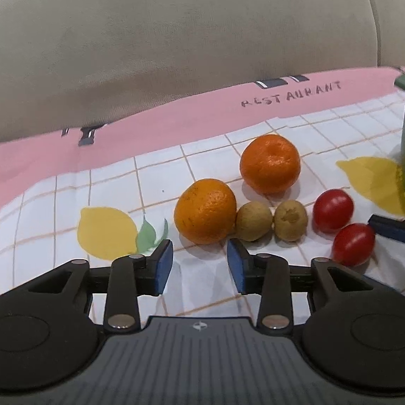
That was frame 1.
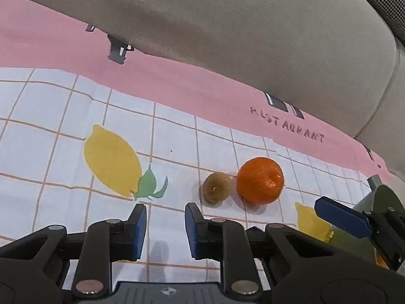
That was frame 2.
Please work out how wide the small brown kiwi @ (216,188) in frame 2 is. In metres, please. 0.027 m
